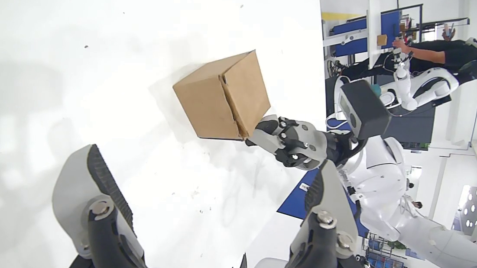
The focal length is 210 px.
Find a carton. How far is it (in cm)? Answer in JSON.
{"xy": [222, 102], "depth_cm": 23.3}
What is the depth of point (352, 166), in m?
0.322
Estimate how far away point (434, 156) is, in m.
4.296
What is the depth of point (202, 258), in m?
0.336
